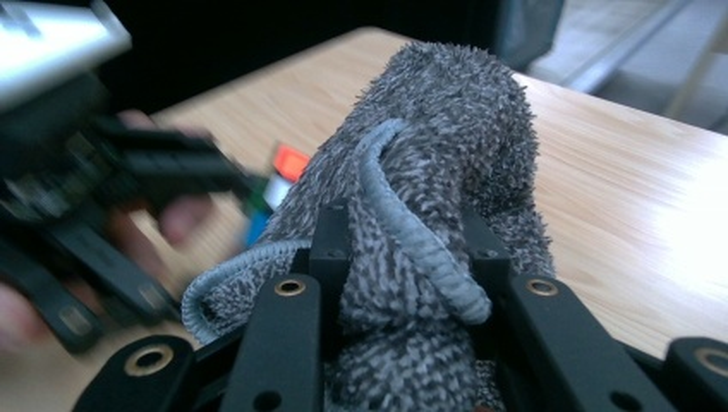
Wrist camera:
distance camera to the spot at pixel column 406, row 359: 0.067 m.
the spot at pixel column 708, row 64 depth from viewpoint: 1.224 m.
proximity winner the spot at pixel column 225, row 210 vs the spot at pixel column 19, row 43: The spot at pixel column 19, row 43.
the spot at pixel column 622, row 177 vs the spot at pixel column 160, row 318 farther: The spot at pixel column 622, row 177.
